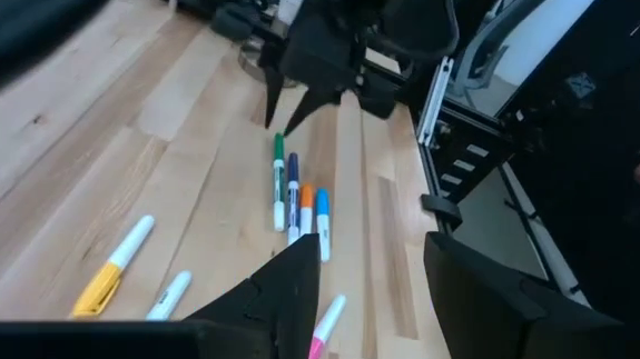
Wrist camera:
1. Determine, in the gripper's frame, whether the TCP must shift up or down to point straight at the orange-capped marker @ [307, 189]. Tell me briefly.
Shift down.
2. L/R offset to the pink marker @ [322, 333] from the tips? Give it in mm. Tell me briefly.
26mm to the left or so.
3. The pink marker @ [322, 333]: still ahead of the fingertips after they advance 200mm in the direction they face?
no
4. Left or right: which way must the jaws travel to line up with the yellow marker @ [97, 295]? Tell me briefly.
For the yellow marker @ [97, 295], it's left.
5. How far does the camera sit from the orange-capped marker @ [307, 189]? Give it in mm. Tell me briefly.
Depth: 379mm.
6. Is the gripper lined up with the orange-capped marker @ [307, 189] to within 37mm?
no
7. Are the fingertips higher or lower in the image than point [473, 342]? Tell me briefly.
The fingertips are higher in the image.
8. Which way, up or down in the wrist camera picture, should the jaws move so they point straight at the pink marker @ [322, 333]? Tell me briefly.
Down.
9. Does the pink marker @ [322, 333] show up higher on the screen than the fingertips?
No.
